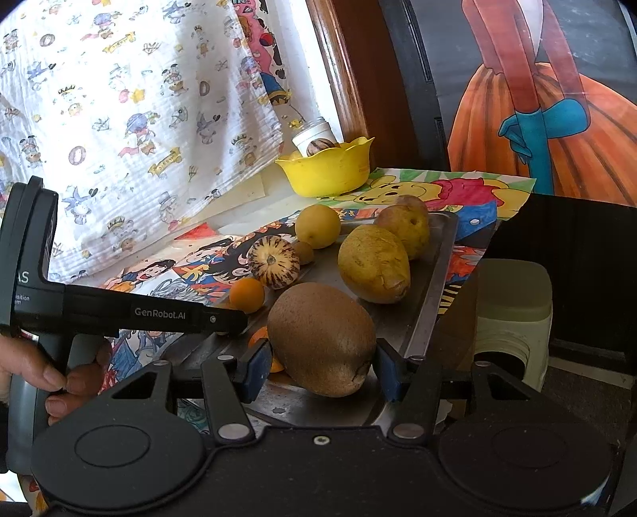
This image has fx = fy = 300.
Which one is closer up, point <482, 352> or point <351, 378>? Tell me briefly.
point <351, 378>
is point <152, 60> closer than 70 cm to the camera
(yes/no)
Yes
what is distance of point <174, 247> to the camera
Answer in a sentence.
The camera is 53.4 cm from point <174, 247>.
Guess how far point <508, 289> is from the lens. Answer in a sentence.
Point <508, 289> sits about 58.8 cm away.
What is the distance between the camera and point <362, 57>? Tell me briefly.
Estimated at 59.1 cm.
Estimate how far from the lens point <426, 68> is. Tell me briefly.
63.7 cm.
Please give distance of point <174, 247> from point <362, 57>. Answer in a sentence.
It's about 62.6 cm.
